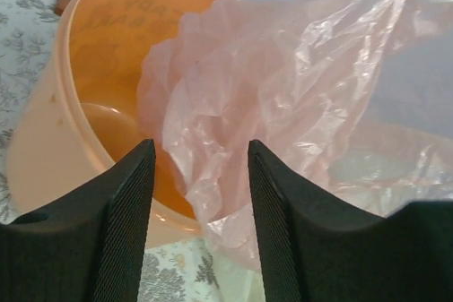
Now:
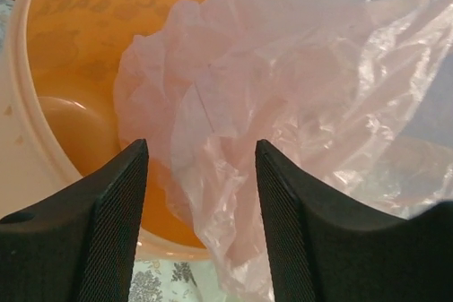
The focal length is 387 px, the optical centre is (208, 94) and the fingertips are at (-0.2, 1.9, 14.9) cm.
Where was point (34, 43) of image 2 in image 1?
[80, 53]
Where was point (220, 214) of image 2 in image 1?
[205, 181]
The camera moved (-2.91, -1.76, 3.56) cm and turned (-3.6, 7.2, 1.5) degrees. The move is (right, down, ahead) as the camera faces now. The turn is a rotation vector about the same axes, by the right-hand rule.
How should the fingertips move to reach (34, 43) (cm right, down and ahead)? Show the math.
Same point in image 1: (80, 53)
Lens distortion: small
Without the rotation = (80, 53) rotated by (3.6, -7.2, -1.5) degrees = (21, 30)
Shift in x = 21 - 34 = -13 px
Pixels from centre = 21 - 208 = -187 px
Depth = (focal length · move right - pixels from centre · move ahead) / shift = (387 · (-2.91) - (-187) · 3.56) / (-13) = (-1126.17 - (-665.72)) / (-13) = -460.45 / (-13) = 35.4 cm
Right of the camera = (x - centre x) · depth / focal length = (34 - 208) · 35.4 / 387 = -15.9 cm
Down from the camera = (y - centre y) · depth / focal length = (43 - 94) · 35.4 / 387 = -4.7 cm
Offset = (right, down, depth) - fingertips = (-15.9, -4.7, 35.4) - (-0.2, 1.9, 14.9) = (-15.7, -6.6, 20.5) cm
Between the fingers? no
